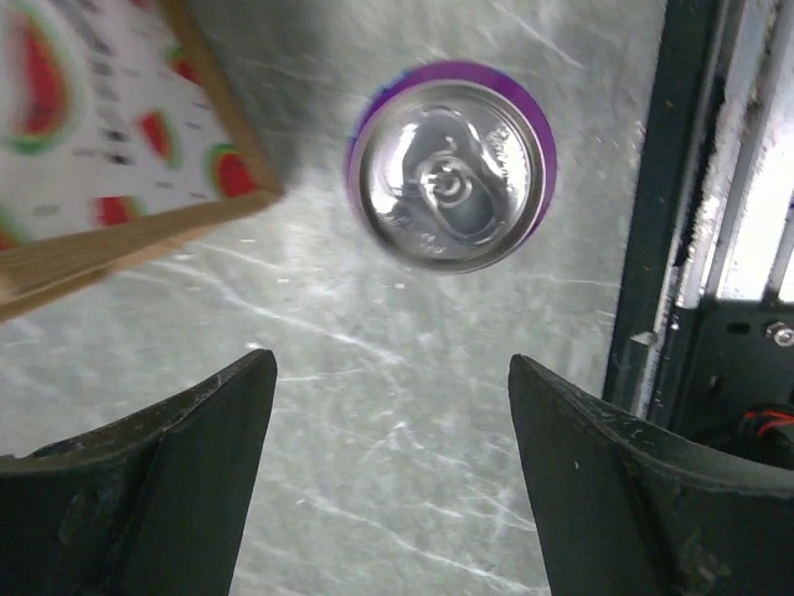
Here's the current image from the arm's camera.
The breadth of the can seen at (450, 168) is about 6.0 cm.
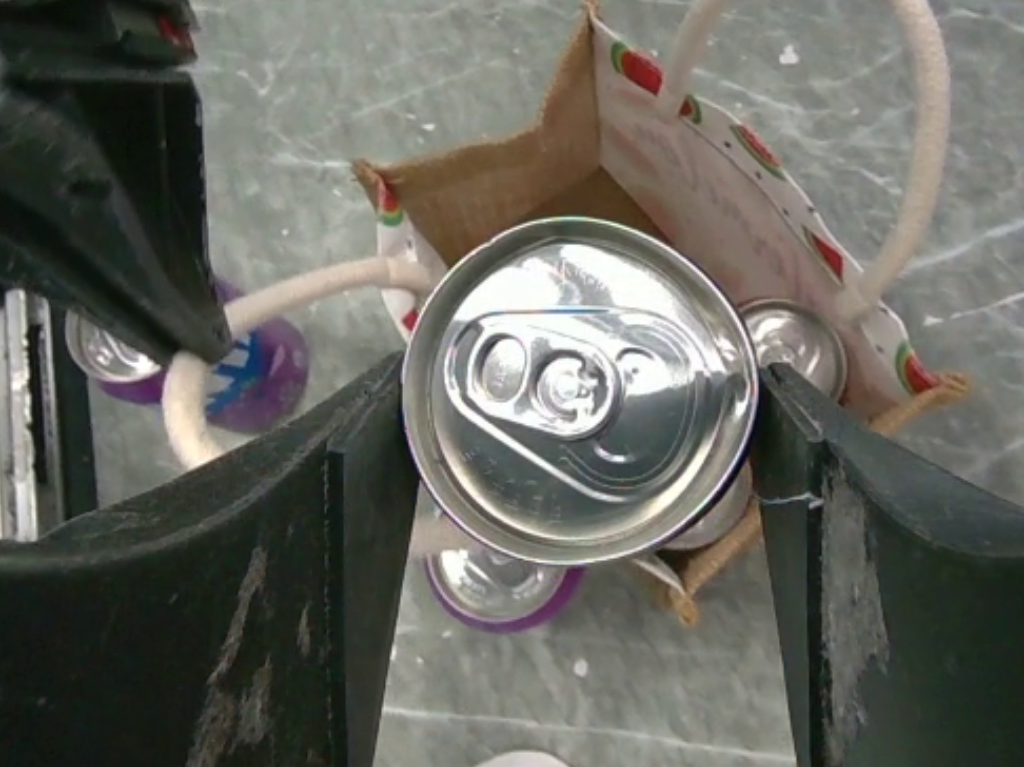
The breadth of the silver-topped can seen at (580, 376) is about 5.4 cm.
